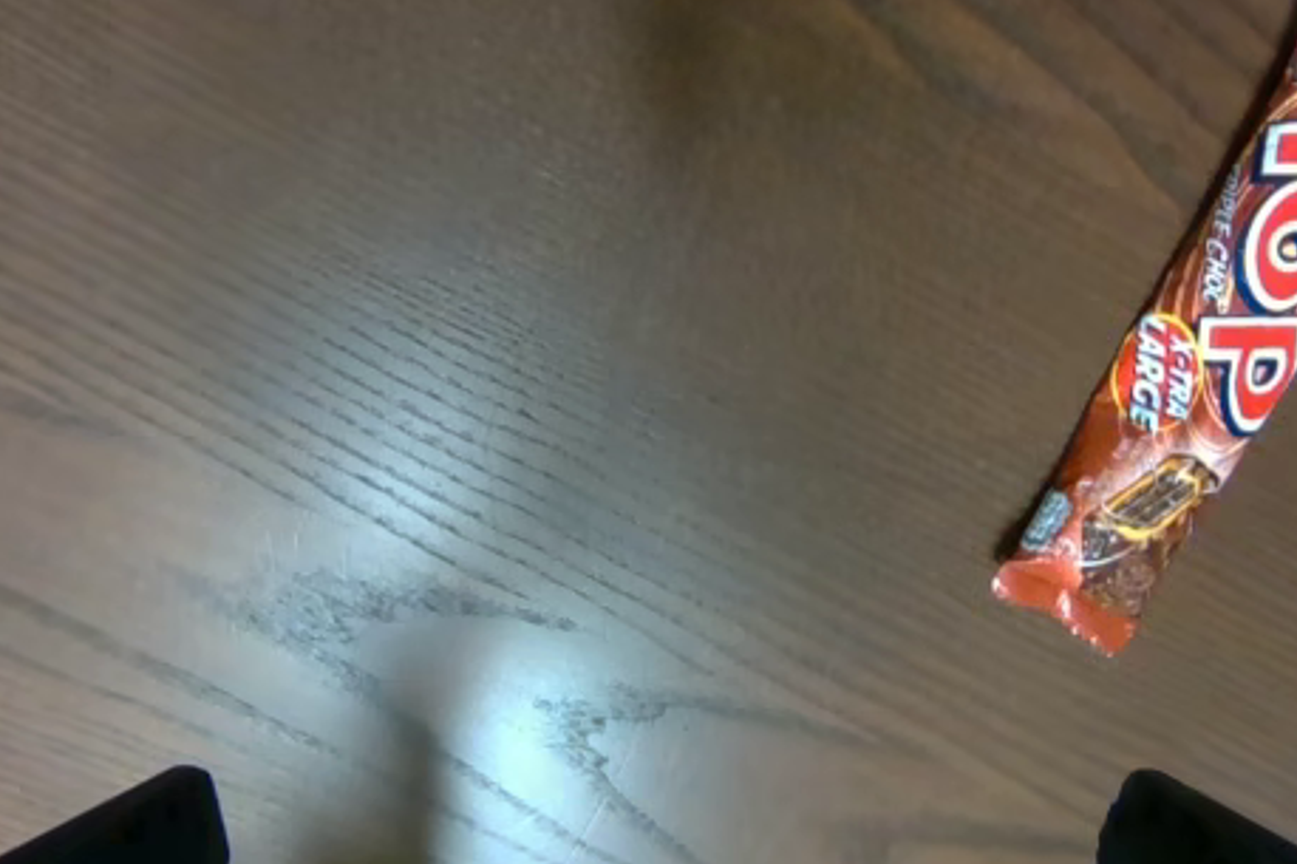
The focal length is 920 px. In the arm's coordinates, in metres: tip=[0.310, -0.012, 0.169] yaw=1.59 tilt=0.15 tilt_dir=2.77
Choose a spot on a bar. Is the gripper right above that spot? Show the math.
Bar: pixel (1221, 324)
Where the gripper would land: (622, 417)
Error right in the picture: about 0.160 m
Error up in the picture: about 0.030 m
Picture right, in the arm's axes = (cos(yaw), sin(yaw)) = (cos(1.59), sin(1.59)) = (-0.019, 1.000)
Picture up, in the arm's axes = (-sin(yaw), cos(yaw)) = (-1.000, -0.019)
Move = error right * picture right + error up * picture up = 0.160 * (-0.019, 1.000) + 0.030 * (-1.000, -0.019) = (-0.033, 0.159) m
New position = tip + move = (0.310, -0.012) + (-0.033, 0.159) = (0.277, 0.147) m
Distance to move = sqrt((-0.033)^2 + 0.159^2) = 0.162 m
Lined up (within 0.02 m)? 0.162 >= 0.02, so no
